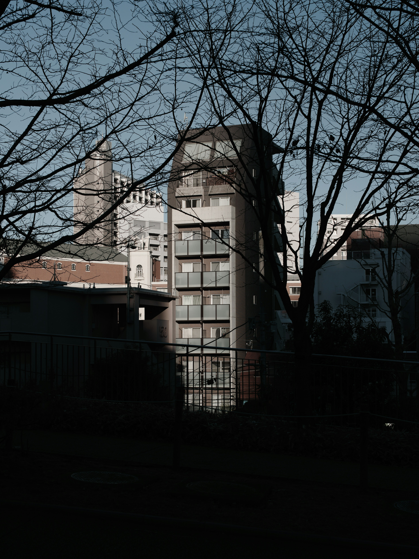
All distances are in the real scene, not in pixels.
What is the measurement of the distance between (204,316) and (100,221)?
115 ft

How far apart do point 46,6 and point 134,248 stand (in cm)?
320

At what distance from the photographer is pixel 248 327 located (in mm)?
39769

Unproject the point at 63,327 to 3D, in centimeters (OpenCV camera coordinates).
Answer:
(-1009, 334, 3718)

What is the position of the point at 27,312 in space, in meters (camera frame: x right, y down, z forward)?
(-12.01, 2.19, 35.47)

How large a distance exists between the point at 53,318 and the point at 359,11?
32.7m

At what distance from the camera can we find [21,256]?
7.10 m

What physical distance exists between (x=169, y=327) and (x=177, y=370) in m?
34.6

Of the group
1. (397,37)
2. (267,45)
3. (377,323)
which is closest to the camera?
(397,37)

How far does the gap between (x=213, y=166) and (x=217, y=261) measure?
3180 centimetres

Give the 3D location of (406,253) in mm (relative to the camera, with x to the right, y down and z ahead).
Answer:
(16743, -2201, 45521)

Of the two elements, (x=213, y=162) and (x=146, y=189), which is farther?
(x=213, y=162)

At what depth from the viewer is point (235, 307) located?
40.8 m

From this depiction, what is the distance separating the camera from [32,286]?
349 inches

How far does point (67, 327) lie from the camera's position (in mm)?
37741

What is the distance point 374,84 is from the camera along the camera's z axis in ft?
26.3

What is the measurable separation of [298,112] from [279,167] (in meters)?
0.92

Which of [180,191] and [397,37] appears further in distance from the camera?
[180,191]

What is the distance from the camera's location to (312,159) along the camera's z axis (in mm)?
8014

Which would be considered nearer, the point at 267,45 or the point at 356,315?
the point at 267,45

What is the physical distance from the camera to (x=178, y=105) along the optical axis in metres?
7.77

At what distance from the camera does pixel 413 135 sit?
697 centimetres

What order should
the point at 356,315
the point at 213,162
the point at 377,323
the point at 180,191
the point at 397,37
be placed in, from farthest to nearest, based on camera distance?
the point at 180,191
the point at 377,323
the point at 356,315
the point at 213,162
the point at 397,37
